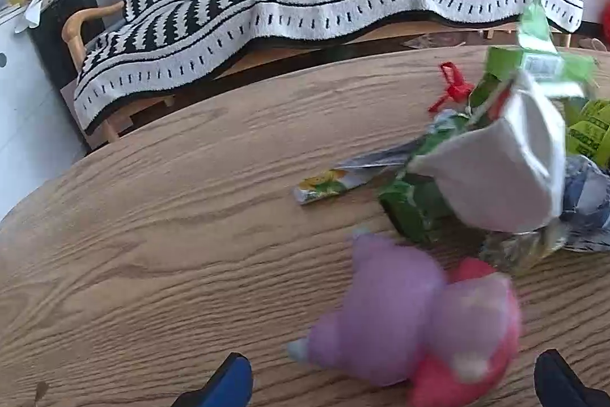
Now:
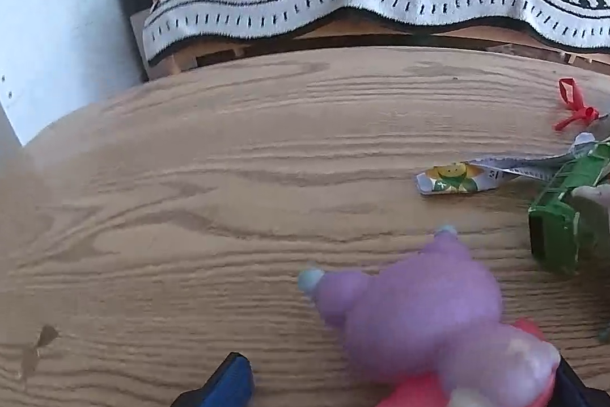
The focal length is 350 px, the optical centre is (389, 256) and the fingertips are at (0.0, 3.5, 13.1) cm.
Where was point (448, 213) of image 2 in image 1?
[327, 215]
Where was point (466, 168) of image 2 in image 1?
[332, 173]
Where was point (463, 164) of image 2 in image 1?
[329, 171]
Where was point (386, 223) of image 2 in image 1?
[274, 236]
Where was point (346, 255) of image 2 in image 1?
[246, 269]
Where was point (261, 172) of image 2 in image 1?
[177, 219]
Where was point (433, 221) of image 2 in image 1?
[314, 225]
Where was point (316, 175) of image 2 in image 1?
[219, 211]
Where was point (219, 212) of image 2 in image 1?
[149, 260]
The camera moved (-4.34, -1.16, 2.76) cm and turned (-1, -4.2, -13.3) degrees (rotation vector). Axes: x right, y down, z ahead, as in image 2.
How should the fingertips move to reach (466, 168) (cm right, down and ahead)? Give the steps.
Match in image 1: (332, 173)
Lens distortion: small
Without the rotation = (332, 173) rotated by (1, 4.2, 13.3) degrees = (379, 159)
Shift in x = 379 - 466 = -87 px
Pixels from centre = 379 - 389 = -10 px
Depth = (focal length * move right - pixels from centre * move ahead) / shift = (350 * (-4.34) - (-10) * 2.76) / (-87) = (-1519 - (-27.6)) / (-87) = -1491.4 / (-87) = 17.1 cm
Right of the camera ≈ 3.9 cm
Down from the camera ≈ -4.5 cm
Offset = (right, down, depth) - fingertips = (3.9, -4.5, 17.1) - (0.0, 3.5, 13.1) = (3.9, -8.0, 4.0) cm
Would the fingertips close on that exact spot? no
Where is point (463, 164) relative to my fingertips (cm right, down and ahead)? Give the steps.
Match in image 1: (329, 171)
Lens distortion: small
Without the rotation = (329, 171) rotated by (1, 4.2, 13.3) degrees = (376, 157)
Shift in x = 376 - 463 = -87 px
Pixels from centre = 376 - 389 = -13 px
Depth = (focal length * move right - pixels from centre * move ahead) / shift = (350 * (-4.34) - (-13) * 2.76) / (-87) = (-1519 - (-35.88)) / (-87) = -1483.12 / (-87) = 17.0 cm
Right of the camera ≈ 3.7 cm
Down from the camera ≈ -4.7 cm
Offset = (right, down, depth) - fingertips = (3.7, -4.7, 17.0) - (0.0, 3.5, 13.1) = (3.7, -8.2, 3.9) cm
Would the fingertips close on that exact spot? no
